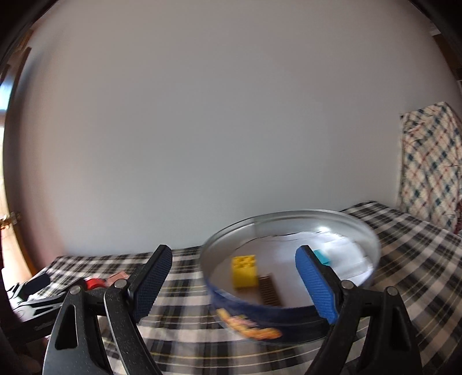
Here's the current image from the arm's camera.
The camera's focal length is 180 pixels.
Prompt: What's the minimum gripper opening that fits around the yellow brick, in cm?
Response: 3.3 cm

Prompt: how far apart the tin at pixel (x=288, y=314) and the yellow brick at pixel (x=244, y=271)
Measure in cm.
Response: 10.7 cm

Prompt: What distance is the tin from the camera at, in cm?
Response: 11.8 cm

